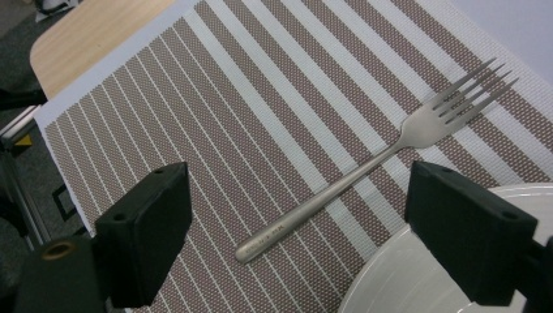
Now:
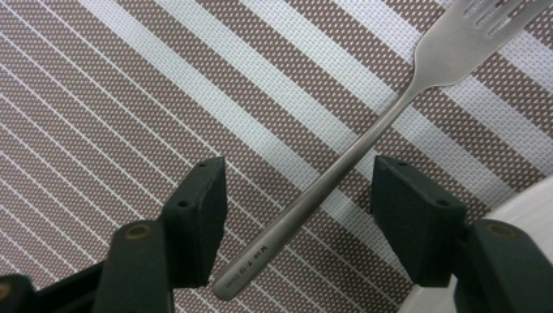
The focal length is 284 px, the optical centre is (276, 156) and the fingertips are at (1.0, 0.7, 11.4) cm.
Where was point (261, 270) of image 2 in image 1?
[273, 246]
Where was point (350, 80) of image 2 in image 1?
[361, 132]
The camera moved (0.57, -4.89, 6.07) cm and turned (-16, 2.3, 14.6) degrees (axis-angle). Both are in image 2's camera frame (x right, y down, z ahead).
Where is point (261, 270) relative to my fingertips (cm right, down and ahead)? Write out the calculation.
Match in image 1: (273, 246)
Lens distortion: small
Corrected for the turn = (273, 246) rotated by (16, -2.3, -14.6) degrees = (274, 164)
Disparity in y = 164 - 270 = -106 px
Pixels from centre = 164 - 156 = 8 px
Depth = (focal length * move down - pixels from centre * move ahead) / disparity = (284 * (-4.89) - 8 * 6.07) / (-106) = (-1388.76 - 48.56) / (-106) = -1437.32 / (-106) = 13.6 cm
Right of the camera = (x - centre x) * depth / focal length = (261 - 276) * 13.6 / 284 = -0.7 cm
Down from the camera = (y - centre y) * depth / focal length = (270 - 156) * 13.6 / 284 = 5.5 cm
Offset = (right, down, depth) - fingertips = (-0.7, 5.5, 13.6) - (1.0, 0.7, 11.4) = (-1.7, 4.8, 2.2) cm
Between the fingers? no
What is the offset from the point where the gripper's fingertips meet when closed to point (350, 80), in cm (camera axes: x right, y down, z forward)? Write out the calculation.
Match in image 1: (361, 132)
Lens distortion: small
Corrected for the turn = (361, 132) rotated by (16, -2.3, -14.6) degrees = (335, 28)
Disparity in y = 28 - 80 = -52 px
Pixels from centre = 28 - 156 = -128 px
Depth = (focal length * move down - pixels from centre * move ahead) / disparity = (284 * (-4.89) - (-128) * 6.07) / (-52) = (-1388.76 - (-776.96)) / (-52) = -611.8 / (-52) = 11.8 cm
Right of the camera = (x - centre x) * depth / focal length = (350 - 276) * 11.8 / 284 = 3.1 cm
Down from the camera = (y - centre y) * depth / focal length = (80 - 156) * 11.8 / 284 = -3.2 cm
Offset = (right, down, depth) - fingertips = (3.1, -3.2, 11.8) - (1.0, 0.7, 11.4) = (2.1, -3.9, 0.4) cm
Between the fingers? no
